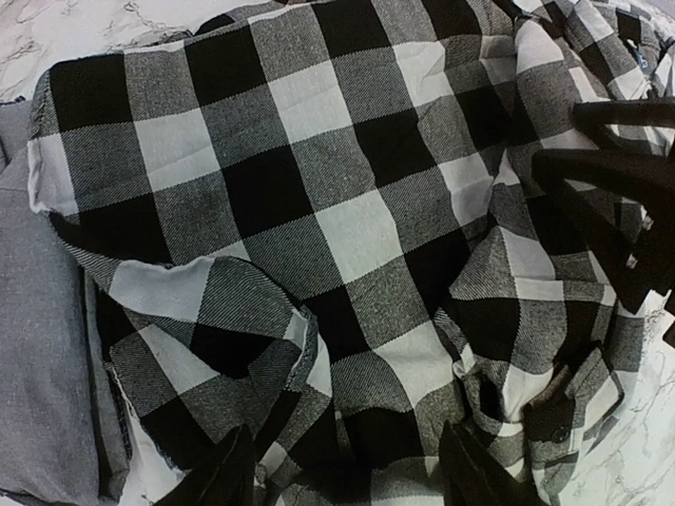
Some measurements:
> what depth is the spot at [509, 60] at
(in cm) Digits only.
21.5
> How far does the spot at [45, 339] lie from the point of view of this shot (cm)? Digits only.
11.5
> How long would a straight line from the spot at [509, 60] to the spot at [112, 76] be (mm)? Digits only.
257
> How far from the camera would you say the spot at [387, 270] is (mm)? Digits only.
190
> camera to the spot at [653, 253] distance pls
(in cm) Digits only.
9.6
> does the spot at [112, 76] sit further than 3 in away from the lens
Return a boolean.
True
